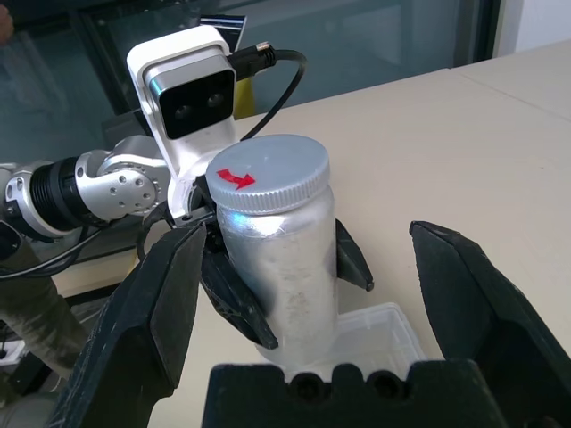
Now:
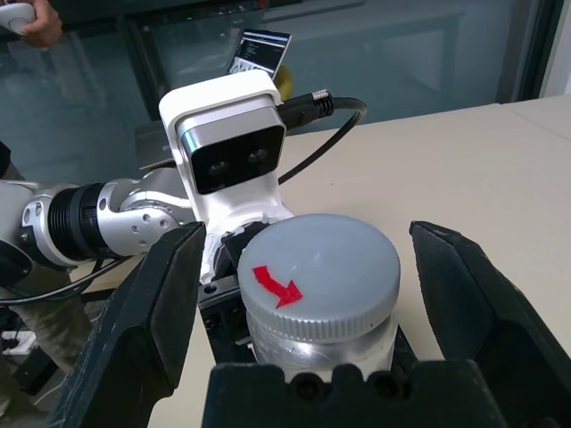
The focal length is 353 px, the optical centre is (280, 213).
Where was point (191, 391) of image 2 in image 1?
hidden
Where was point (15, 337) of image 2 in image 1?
[2, 348]
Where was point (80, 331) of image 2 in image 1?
[69, 331]
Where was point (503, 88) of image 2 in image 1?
[458, 56]
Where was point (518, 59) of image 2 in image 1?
[469, 27]
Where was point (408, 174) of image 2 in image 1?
[368, 137]
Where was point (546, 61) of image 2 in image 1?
[494, 28]
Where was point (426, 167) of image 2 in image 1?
[385, 129]
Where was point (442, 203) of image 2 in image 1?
[400, 159]
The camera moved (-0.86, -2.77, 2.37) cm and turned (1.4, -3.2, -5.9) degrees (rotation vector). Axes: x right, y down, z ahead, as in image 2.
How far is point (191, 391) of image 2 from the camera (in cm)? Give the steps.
Same point in image 1: hidden, so can't triangulate
Depth by eye ~ 24.6 cm
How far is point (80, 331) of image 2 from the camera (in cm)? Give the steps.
Same point in image 1: (69, 331)
Lens distortion: small
With the camera's turn undone = (69, 331) rotated by (-1.4, 3.2, 5.9) degrees = (82, 316)
Shift in y = 316 - 331 = -15 px
Pixels from centre = 316 - 213 = 103 px
Depth = (focal length * move down - pixels from centre * move ahead) / shift = (353 * (-2.77) - 103 * 2.37) / (-15) = (-977.81 - 244.11) / (-15) = -1221.92 / (-15) = 81.5 cm
